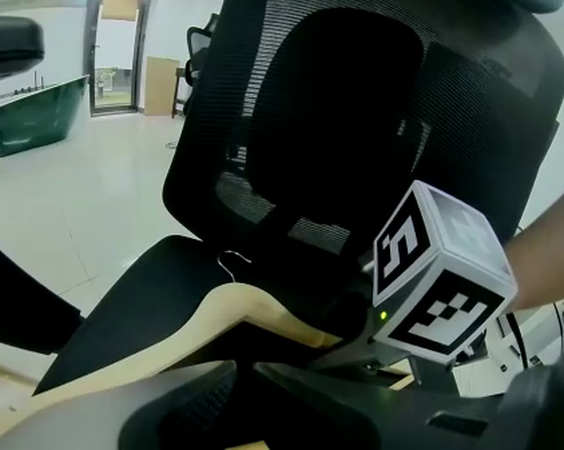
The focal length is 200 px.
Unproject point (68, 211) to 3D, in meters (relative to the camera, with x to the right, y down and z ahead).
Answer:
(-1.467, -0.151, 0.976)

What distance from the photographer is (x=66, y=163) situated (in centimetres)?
143.6

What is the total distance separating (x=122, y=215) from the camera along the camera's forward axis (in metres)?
1.094

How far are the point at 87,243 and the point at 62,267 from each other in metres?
0.209

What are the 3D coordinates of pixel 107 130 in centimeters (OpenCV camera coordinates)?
(-268.7, -164.7, 245.6)

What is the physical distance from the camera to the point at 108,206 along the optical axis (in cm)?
113.2

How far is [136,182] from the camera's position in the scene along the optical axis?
144.4cm

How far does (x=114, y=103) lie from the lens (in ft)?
11.602

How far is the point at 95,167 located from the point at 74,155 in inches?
24.03

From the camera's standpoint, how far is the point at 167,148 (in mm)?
2199

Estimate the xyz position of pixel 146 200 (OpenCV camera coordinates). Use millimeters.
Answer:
(-964, -200, 1278)

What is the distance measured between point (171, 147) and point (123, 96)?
3469mm

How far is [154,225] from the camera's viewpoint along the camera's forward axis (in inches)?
43.29

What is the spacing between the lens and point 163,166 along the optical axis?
178.6cm

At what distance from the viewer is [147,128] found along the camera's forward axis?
283.2 cm
